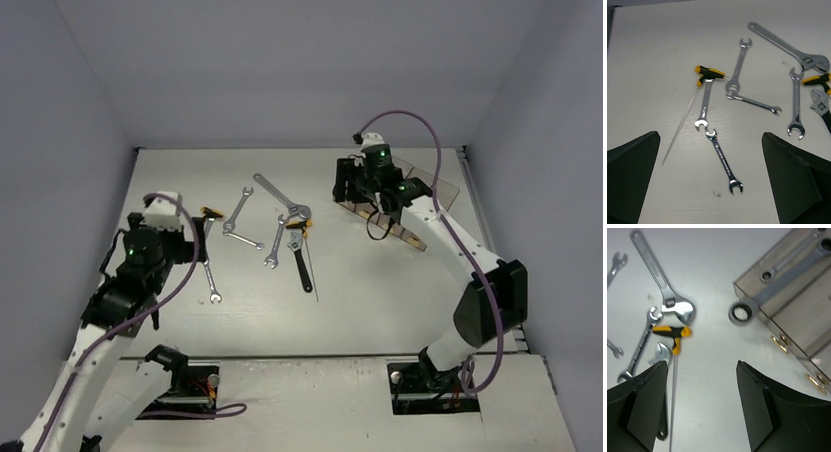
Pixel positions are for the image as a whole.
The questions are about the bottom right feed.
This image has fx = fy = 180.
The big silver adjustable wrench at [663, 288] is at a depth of 37.5 cm.
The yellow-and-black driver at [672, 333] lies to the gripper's left.
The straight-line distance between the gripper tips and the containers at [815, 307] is 26.5 cm.
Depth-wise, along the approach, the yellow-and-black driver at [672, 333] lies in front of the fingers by 16.0 cm.
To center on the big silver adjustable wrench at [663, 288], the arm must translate left.
